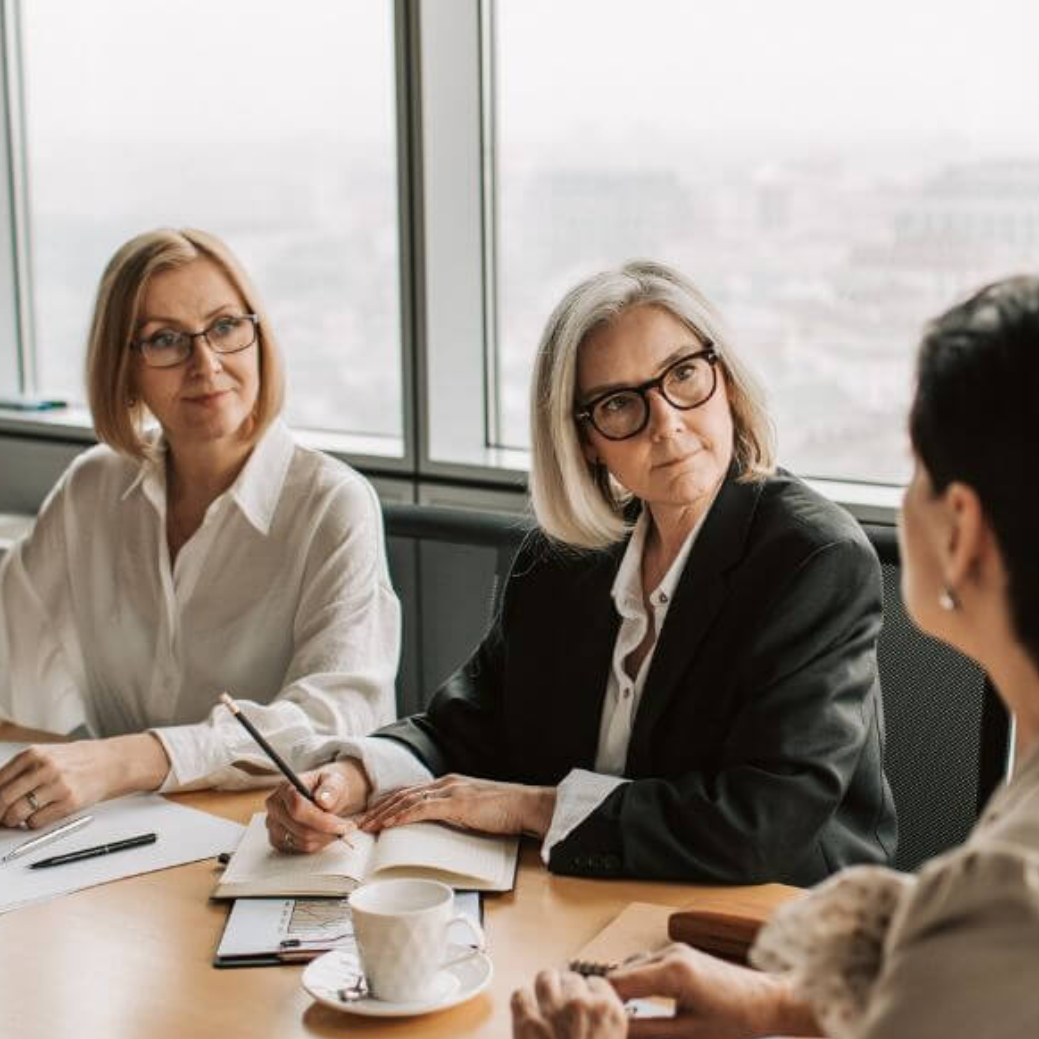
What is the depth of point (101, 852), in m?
1.78
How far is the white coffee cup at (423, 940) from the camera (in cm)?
139.6
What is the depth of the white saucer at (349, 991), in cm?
143.8
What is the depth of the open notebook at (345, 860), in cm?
171.0
